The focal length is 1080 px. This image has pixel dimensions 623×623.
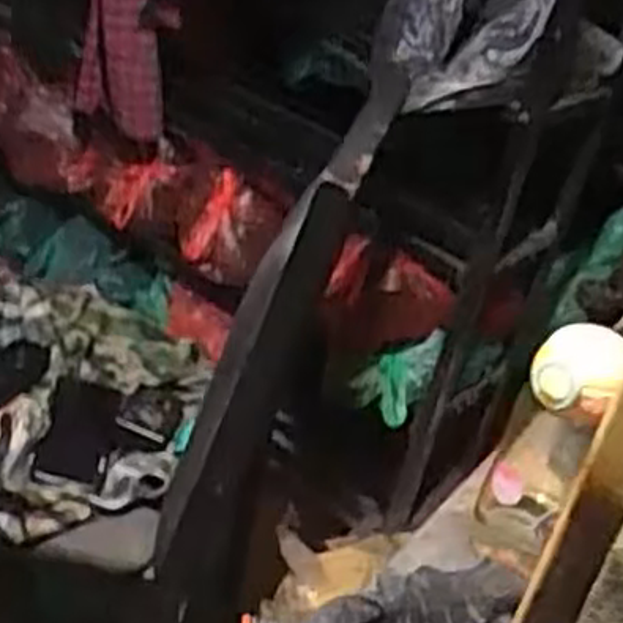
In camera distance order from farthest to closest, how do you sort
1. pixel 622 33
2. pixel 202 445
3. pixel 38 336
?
pixel 622 33, pixel 38 336, pixel 202 445

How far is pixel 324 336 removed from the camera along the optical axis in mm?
1546

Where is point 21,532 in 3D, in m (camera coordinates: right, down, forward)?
(-0.293, 0.223, 1.068)

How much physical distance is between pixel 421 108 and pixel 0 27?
0.821m

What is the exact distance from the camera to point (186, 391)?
128.2 cm

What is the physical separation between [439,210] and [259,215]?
0.277m

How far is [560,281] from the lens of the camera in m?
1.830

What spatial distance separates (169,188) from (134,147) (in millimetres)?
115

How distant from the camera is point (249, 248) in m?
1.664

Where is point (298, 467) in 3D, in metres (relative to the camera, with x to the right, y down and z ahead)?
(-0.021, 0.250, 1.719)

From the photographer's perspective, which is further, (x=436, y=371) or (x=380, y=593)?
(x=436, y=371)

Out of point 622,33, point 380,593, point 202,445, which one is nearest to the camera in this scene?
point 380,593

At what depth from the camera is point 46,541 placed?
107.1 cm

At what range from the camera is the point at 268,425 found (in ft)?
5.513

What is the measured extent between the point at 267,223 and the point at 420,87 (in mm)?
418

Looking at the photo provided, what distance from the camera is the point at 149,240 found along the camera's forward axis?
174.2 cm

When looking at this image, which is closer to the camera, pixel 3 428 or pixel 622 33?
pixel 3 428

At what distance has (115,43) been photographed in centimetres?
153.7

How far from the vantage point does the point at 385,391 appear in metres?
1.497

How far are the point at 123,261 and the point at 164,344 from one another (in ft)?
1.646

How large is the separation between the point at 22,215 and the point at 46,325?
66.4 centimetres

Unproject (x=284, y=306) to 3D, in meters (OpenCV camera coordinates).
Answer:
(-0.038, -0.006, 1.498)

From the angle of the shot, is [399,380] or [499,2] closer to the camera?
[499,2]
